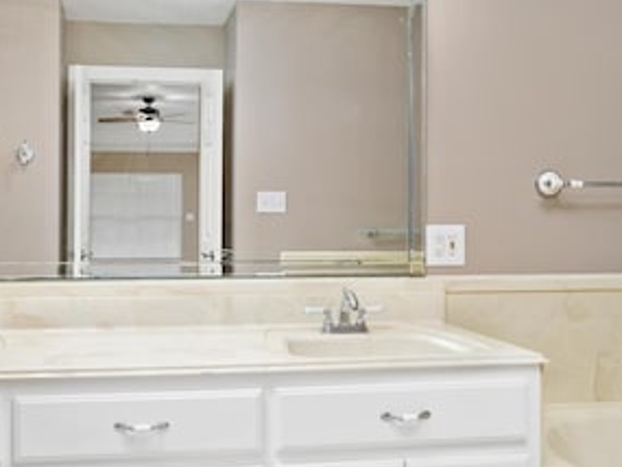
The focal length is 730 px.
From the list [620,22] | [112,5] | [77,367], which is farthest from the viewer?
[620,22]

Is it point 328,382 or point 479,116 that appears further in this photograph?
point 479,116

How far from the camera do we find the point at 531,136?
2.37 metres

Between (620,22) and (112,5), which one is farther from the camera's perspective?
(620,22)

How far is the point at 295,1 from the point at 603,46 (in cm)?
97

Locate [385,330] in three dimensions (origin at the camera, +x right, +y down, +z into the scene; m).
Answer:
(0.20, 0.28, 2.17)

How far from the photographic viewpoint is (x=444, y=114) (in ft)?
7.59

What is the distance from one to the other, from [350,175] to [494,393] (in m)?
0.78

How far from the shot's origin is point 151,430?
1557mm

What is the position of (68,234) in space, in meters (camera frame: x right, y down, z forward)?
(-0.70, 0.00, 2.03)

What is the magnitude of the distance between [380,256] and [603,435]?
31.6 inches

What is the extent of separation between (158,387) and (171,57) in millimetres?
1012

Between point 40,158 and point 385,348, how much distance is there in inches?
43.4

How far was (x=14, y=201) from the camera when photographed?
198cm

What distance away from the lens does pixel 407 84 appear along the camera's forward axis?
2292 millimetres

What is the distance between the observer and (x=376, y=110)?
89.4 inches

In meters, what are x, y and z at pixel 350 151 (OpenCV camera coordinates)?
(0.11, -0.25, 2.25)

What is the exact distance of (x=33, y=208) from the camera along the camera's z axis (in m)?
2.00

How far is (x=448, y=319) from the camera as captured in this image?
2290 millimetres

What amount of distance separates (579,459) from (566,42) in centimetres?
124

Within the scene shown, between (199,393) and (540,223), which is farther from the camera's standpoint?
(540,223)

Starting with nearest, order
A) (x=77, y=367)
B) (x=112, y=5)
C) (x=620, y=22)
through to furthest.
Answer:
1. (x=77, y=367)
2. (x=112, y=5)
3. (x=620, y=22)

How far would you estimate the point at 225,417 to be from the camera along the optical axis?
161 cm
